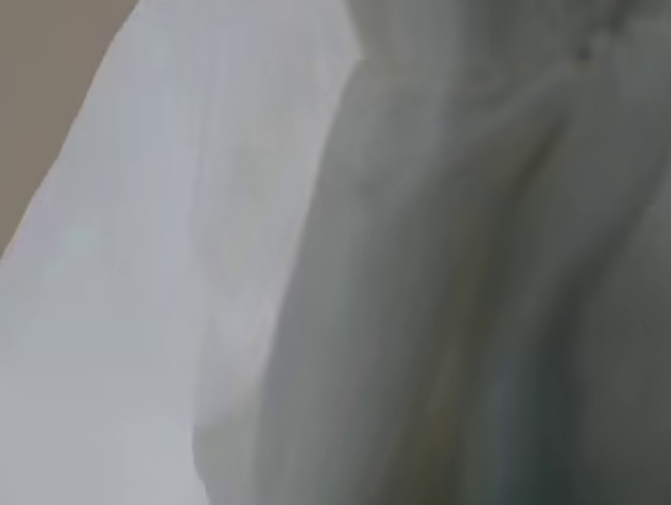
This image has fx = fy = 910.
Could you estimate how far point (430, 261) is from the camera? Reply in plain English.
From the viewpoint of this photo, point (430, 261) is 75 mm away.
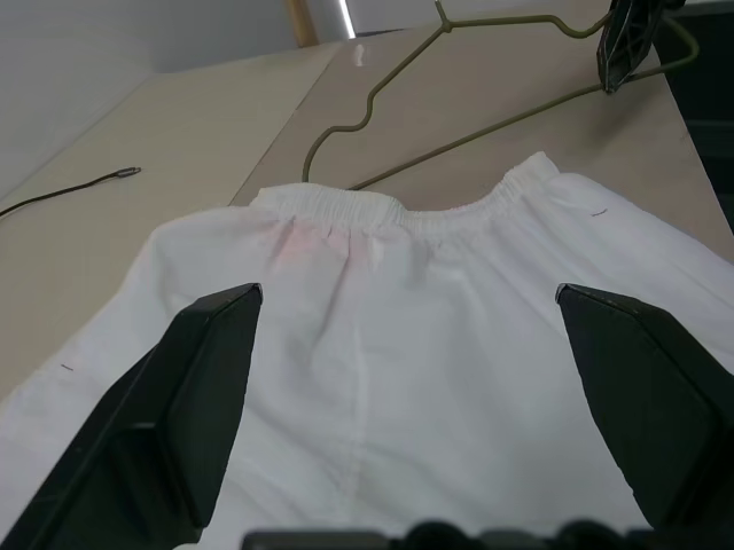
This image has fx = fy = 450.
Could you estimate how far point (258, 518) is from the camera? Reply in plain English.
From the viewpoint of this photo, point (258, 518) is 208 mm away.
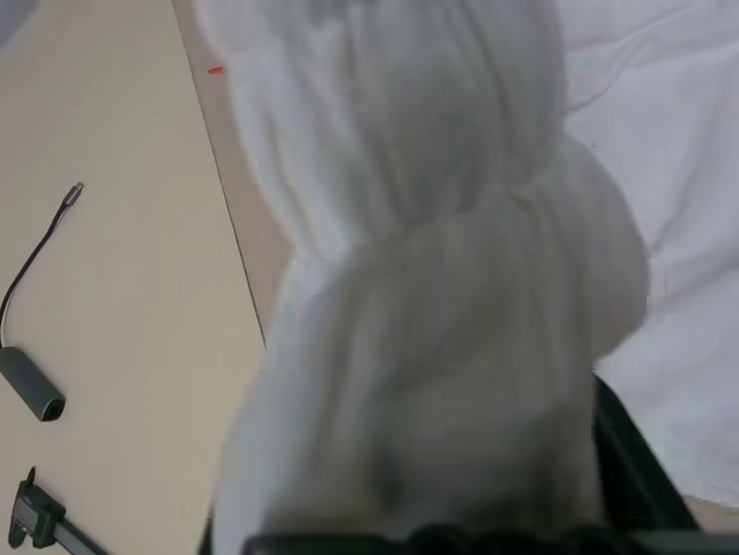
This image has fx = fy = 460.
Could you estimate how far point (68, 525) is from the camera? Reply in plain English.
From the viewpoint of this photo, point (68, 525) is 378 mm away.
